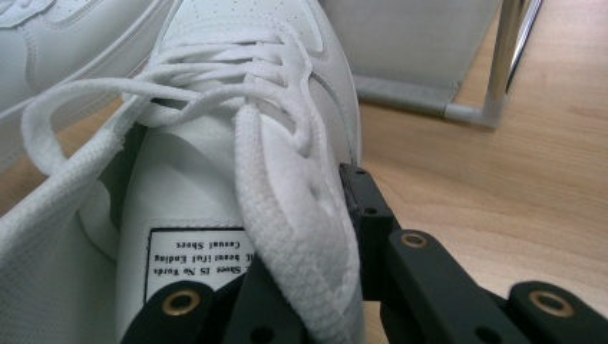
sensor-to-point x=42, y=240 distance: 2.9 inches
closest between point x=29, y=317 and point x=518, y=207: point x=29, y=317
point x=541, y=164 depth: 7.7 inches
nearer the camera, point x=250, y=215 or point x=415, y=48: point x=250, y=215
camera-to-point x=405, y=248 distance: 2.7 inches
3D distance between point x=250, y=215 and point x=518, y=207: 7.3 inches
